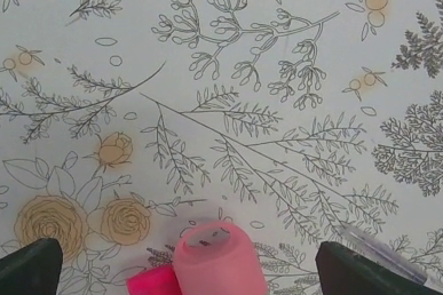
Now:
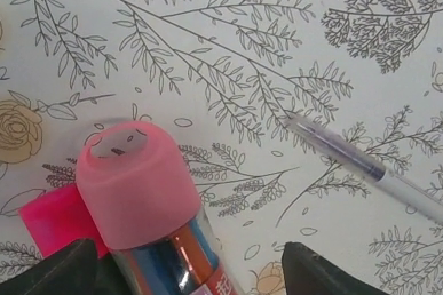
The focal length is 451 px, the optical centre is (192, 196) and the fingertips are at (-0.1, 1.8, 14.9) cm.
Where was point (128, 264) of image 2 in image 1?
out of view
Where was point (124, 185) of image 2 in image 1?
[208, 269]
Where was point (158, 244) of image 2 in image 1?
out of view
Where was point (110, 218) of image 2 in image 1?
[195, 294]
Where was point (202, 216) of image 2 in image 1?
out of view
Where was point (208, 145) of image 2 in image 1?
[276, 244]
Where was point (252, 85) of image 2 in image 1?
[314, 199]
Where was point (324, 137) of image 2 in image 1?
[372, 245]
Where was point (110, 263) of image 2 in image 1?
out of view
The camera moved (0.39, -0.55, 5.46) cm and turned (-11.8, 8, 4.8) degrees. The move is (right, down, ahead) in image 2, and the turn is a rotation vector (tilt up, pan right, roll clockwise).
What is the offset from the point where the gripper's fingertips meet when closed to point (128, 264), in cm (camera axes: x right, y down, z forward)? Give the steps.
Match in image 1: out of view, so can't triangulate
Depth by eye: about 17.6 cm
Right of the camera = (x - centre x) * depth / focal length = (128 - 192) * 17.6 / 451 = -2.5 cm
Down from the camera = (y - centre y) * depth / focal length = (264 - 196) * 17.6 / 451 = 2.7 cm
From the fingertips = (right, down, depth) - fingertips = (-2.5, 2.7, 17.6) - (-0.1, 1.8, 14.9) = (-2.4, 0.9, 2.7) cm
Between the fingers? no
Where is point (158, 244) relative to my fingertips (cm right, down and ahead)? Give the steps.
Match in image 1: out of view, so can't triangulate
Depth by eye: about 16.8 cm
Right of the camera = (x - centre x) * depth / focal length = (158 - 192) * 16.8 / 451 = -1.3 cm
Down from the camera = (y - centre y) * depth / focal length = (244 - 196) * 16.8 / 451 = 1.8 cm
From the fingertips = (right, down, depth) - fingertips = (-1.3, 1.8, 16.8) - (-0.1, 1.8, 14.9) = (-1.2, 0.0, 1.9) cm
Between the fingers? maybe
